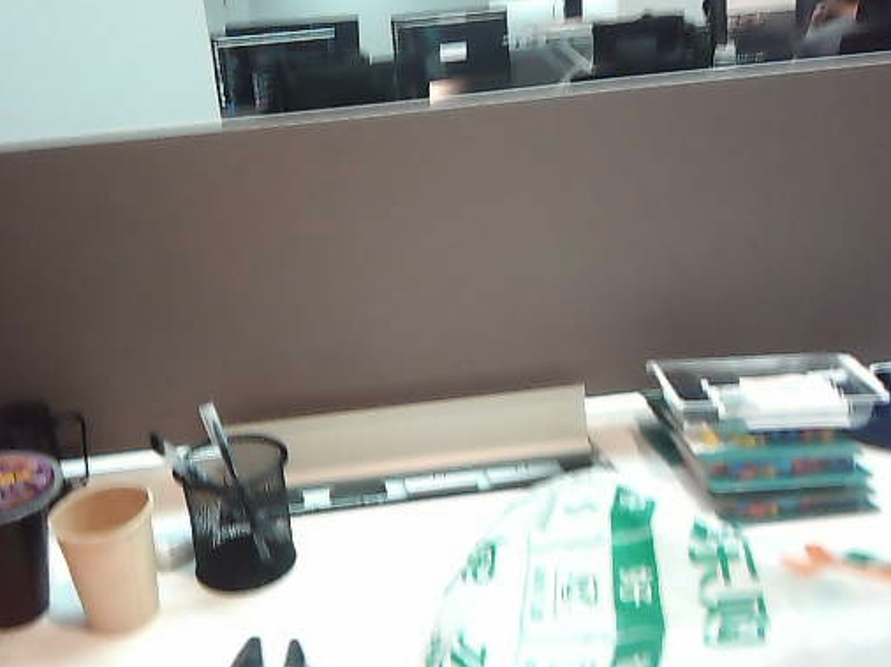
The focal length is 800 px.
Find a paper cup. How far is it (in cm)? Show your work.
Position in the image: (101, 527)
Edges: (99, 487), (108, 631)
Span in pixels = √((108 - 99)² + (631 - 487)²) = 144 px
Actual span ≈ 10.5 cm
Depth = focal length × actual span / span in pixels = 800 × 10.5 / 144 = 58.3 cm
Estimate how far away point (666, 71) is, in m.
2.79
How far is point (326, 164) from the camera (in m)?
0.73
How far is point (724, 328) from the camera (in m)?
0.83
